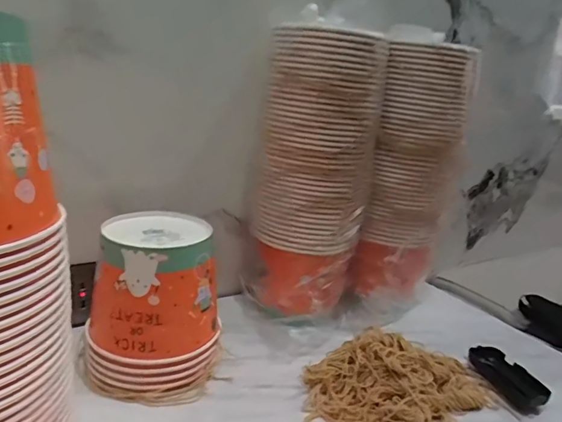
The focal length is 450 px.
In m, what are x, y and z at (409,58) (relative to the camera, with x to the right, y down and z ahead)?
(0.185, -0.219, 0.653)

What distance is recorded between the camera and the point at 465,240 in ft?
4.00

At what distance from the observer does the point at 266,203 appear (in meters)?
0.67

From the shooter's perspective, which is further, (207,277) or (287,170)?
(287,170)

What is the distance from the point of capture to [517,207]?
126.0 centimetres

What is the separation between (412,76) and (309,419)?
482mm

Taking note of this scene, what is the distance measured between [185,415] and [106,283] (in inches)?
6.95

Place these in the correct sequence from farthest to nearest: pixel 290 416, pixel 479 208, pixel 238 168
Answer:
pixel 479 208 > pixel 238 168 > pixel 290 416

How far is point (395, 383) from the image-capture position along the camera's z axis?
52.9 centimetres

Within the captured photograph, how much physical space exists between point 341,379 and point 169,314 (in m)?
0.22

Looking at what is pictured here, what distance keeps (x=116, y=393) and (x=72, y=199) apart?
0.28 metres

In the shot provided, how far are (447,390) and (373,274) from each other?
0.729 feet

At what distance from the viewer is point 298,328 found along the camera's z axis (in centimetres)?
66.3

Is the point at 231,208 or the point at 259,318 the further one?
the point at 231,208

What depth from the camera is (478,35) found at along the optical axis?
0.95 meters

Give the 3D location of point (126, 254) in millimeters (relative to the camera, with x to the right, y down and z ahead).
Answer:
(-167, 47, 490)

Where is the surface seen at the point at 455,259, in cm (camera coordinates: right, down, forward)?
(49.3, 13.7, 128.1)

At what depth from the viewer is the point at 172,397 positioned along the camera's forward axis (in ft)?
1.72

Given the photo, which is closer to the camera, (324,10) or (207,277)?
(207,277)

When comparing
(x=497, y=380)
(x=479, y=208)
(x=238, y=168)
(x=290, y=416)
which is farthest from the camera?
(x=479, y=208)

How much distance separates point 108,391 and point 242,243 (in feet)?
0.98

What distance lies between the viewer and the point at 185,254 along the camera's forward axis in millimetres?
515

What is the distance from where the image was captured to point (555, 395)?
1.953ft
